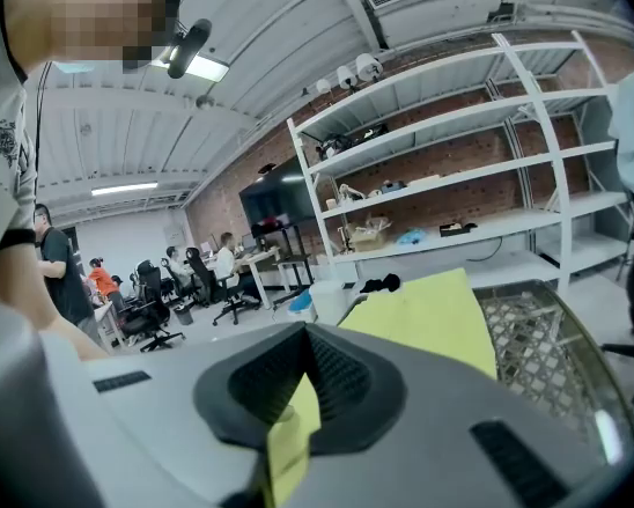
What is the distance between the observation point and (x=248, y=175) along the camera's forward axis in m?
2.626

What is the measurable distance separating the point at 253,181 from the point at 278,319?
2152 millimetres

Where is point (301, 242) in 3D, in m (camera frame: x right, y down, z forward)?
(-0.196, -0.144, 2.163)

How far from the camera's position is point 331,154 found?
134.5 cm

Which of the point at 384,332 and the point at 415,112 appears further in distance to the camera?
the point at 415,112

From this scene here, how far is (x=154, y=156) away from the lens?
1.927m

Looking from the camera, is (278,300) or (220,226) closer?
(278,300)

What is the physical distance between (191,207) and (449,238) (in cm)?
529.4

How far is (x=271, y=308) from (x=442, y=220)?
2314mm

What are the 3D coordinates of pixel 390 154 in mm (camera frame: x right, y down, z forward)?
(764, -1002, 1550)

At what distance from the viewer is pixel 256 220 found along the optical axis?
224.1 cm

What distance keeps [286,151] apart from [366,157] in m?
1.267

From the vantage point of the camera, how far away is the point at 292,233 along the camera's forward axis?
97.40 inches

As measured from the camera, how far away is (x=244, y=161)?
2578 millimetres

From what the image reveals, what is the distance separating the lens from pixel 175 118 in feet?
4.775

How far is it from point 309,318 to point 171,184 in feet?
14.070

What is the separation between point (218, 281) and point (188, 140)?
7.556 feet

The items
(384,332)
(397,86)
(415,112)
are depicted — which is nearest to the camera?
(384,332)

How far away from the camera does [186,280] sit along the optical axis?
109.81 inches

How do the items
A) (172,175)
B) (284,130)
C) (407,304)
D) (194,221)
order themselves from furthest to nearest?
1. (194,221)
2. (172,175)
3. (284,130)
4. (407,304)

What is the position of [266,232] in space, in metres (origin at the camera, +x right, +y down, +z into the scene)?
(-0.661, -0.285, 2.212)

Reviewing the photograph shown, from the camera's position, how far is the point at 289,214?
1.927 meters

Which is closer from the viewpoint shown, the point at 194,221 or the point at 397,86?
the point at 397,86
